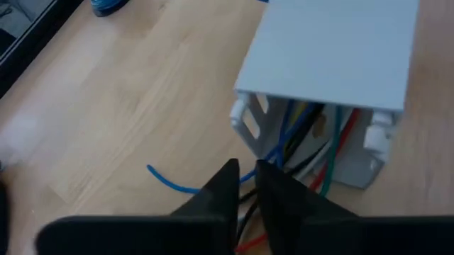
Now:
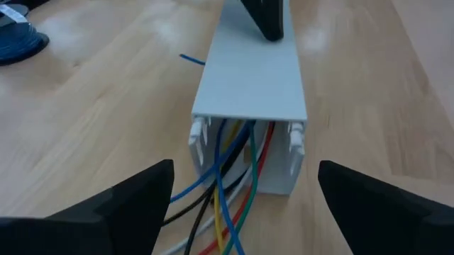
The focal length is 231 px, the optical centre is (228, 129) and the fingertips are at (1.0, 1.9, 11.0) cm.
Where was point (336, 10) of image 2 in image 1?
out of view
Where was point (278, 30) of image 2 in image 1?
out of view
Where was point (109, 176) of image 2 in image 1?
[191, 126]
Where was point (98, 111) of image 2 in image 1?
[182, 56]
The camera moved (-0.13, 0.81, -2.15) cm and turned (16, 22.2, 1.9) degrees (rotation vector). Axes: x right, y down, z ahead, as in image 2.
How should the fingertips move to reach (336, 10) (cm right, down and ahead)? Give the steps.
In image 1: out of view, so can't triangulate
Depth ≈ 27.0 cm
Right of the camera ≈ 12.8 cm
Down from the camera ≈ -14.1 cm
From the fingertips = (right, down, depth) − fingertips = (12.8, -14.1, 27.0) − (1.0, 1.9, 11.0) = (11.8, -16.0, 16.0) cm
Between the fingers? no
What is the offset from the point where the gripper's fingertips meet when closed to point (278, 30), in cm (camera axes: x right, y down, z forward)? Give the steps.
In image 1: out of view, so can't triangulate
Depth ≈ 13.3 cm
Right of the camera = (x − centre x) × depth / focal length = (278 − 228) × 13.3 / 231 = 2.9 cm
Down from the camera = (y − centre y) × depth / focal length = (30 − 129) × 13.3 / 231 = -5.7 cm
From the fingertips = (right, down, depth) − fingertips = (2.9, -5.7, 13.3) − (1.0, 1.9, 11.0) = (1.9, -7.6, 2.3) cm
Between the fingers? no
